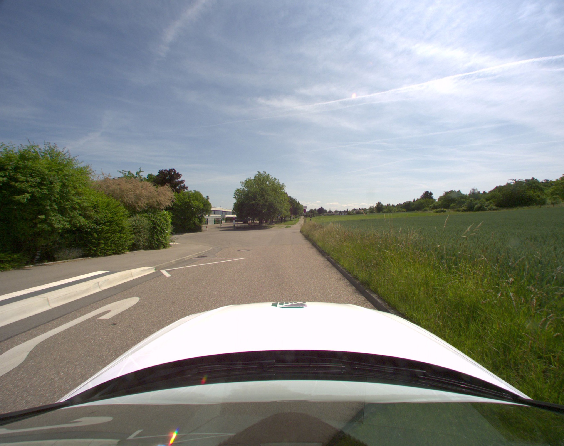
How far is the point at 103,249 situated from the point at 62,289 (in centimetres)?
538

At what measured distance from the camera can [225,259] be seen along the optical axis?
897 centimetres

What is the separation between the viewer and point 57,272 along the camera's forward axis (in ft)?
18.7

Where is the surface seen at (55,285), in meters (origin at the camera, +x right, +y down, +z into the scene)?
(-5.06, 1.37, 4.63)

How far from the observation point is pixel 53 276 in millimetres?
5341

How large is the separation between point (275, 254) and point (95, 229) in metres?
7.51

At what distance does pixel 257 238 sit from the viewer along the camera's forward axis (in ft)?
74.3

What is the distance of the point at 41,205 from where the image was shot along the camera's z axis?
6.31 metres

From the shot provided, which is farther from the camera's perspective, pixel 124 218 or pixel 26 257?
pixel 124 218

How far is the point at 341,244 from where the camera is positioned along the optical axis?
733cm

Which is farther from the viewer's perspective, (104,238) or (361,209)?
(104,238)

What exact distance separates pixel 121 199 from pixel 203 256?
6.31 meters

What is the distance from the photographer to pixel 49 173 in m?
6.57

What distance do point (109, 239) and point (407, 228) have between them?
1376 cm

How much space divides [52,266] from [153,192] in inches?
261

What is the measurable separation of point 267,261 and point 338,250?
2797 millimetres

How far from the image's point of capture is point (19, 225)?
6229mm

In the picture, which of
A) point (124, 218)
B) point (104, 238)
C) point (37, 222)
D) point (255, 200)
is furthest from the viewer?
point (255, 200)

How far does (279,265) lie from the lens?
7.52 metres

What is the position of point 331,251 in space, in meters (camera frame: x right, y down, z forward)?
(1.89, 1.24, 8.84)

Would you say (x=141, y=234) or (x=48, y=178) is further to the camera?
(x=141, y=234)

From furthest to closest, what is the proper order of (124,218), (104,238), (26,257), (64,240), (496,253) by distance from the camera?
(124,218) > (104,238) > (64,240) > (26,257) > (496,253)

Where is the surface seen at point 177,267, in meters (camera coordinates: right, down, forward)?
(-3.73, 1.57, 7.26)
